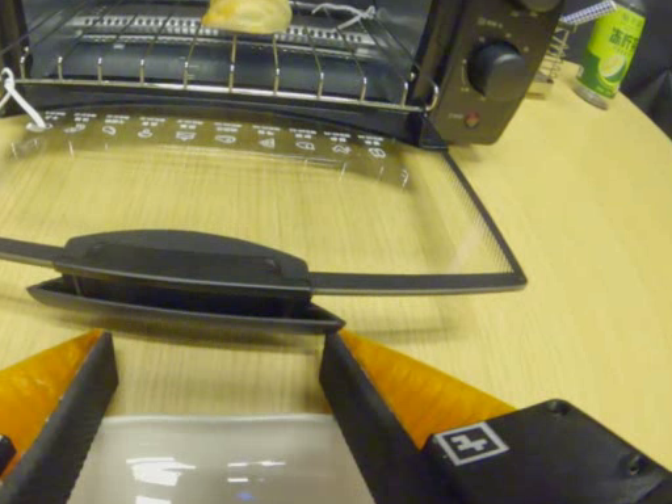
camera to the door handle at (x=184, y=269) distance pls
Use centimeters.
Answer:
About 13.4 centimeters from the camera.
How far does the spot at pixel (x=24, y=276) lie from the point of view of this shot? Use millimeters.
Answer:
Looks like 154 millimeters.
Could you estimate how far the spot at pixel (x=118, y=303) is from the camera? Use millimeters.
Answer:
The spot at pixel (x=118, y=303) sits about 133 millimeters away.
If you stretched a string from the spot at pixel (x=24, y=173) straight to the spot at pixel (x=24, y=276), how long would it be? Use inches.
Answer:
approx 3.3 inches
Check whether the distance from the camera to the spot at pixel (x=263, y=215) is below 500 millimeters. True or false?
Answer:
True
